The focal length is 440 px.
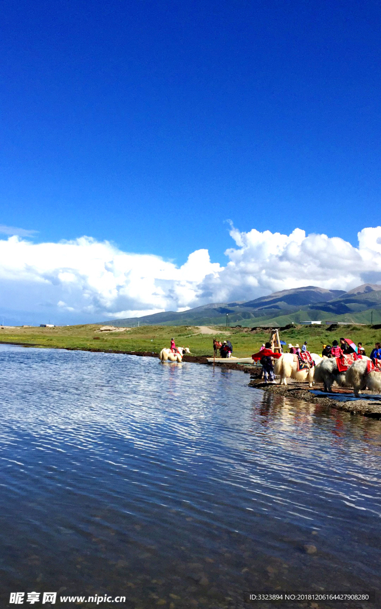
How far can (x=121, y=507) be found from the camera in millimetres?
9203

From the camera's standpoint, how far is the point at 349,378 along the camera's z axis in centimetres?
2409

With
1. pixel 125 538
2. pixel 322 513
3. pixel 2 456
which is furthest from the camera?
pixel 2 456

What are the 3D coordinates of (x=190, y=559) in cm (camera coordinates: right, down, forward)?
(0, 416, 725)

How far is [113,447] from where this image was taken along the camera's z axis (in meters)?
13.8

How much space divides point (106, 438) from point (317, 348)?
51.4 meters

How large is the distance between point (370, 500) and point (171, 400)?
14711 millimetres

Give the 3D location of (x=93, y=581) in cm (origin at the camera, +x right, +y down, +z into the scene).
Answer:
(-141, 405, 649)

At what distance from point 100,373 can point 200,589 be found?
32971 millimetres

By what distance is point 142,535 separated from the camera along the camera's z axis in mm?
8008

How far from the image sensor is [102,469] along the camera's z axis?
11609mm

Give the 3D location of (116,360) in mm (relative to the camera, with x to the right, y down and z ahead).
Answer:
(-9450, 7155, 57125)

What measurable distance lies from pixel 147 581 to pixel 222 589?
1.12 metres

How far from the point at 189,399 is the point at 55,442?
440 inches

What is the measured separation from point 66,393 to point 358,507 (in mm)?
19143

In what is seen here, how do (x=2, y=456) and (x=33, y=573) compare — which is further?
(x=2, y=456)

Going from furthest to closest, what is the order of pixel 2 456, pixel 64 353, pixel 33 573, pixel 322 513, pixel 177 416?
1. pixel 64 353
2. pixel 177 416
3. pixel 2 456
4. pixel 322 513
5. pixel 33 573

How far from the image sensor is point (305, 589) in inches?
257

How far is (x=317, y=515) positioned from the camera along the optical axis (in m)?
9.20

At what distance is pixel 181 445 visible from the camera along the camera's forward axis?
1430 cm

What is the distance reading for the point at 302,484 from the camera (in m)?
10.9

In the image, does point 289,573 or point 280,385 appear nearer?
point 289,573
